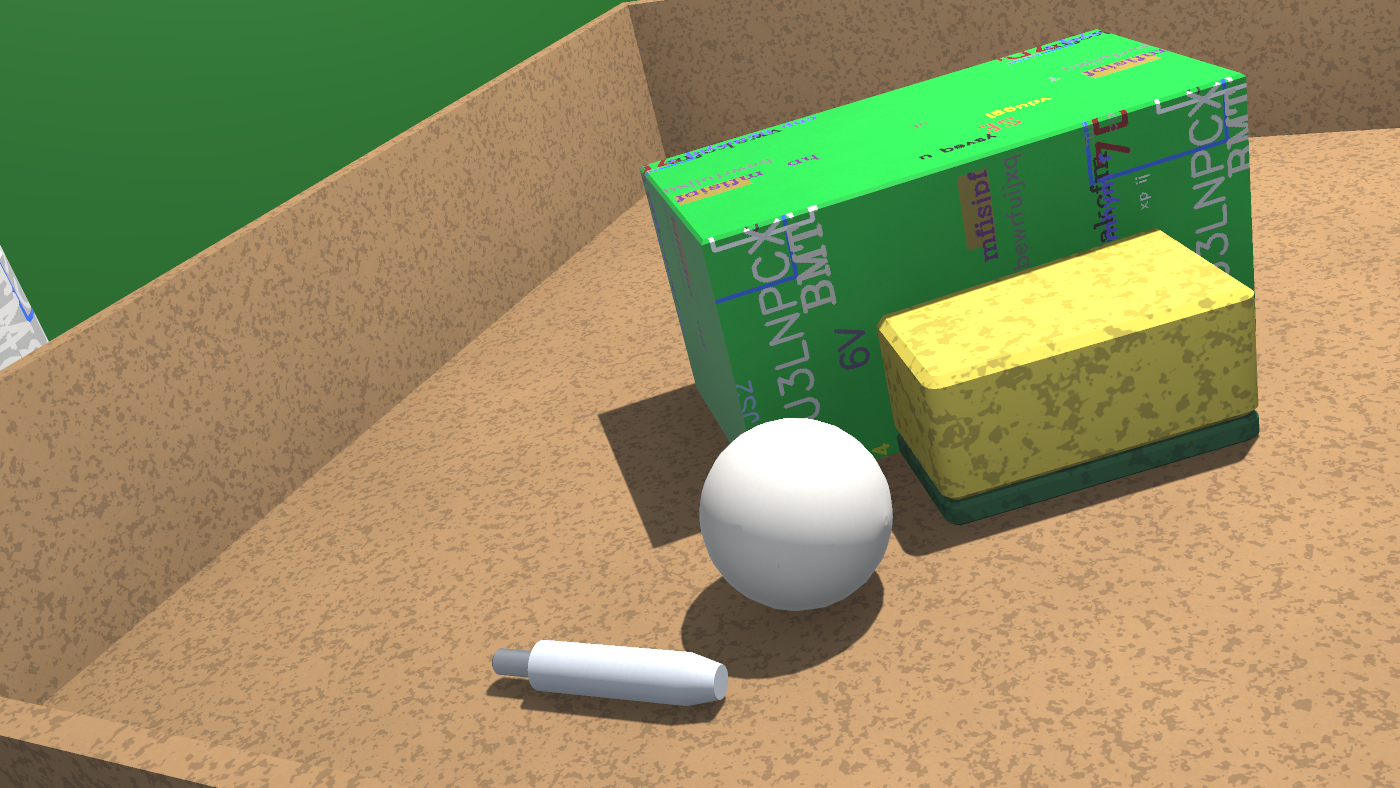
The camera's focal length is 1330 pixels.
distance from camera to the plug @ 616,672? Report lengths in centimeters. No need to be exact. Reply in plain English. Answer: The camera is separated from the plug @ 616,672 by 26 cm.
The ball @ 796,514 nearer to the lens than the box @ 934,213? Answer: Yes.
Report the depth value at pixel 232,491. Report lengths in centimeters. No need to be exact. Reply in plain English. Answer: Pixel 232,491 appears at a camera distance of 36 cm.
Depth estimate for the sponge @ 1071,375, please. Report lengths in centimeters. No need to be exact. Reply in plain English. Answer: The photo places the sponge @ 1071,375 at a depth of 28 cm.
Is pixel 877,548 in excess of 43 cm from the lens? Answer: No.
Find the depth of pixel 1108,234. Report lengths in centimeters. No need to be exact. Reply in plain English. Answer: The camera is separated from pixel 1108,234 by 31 cm.
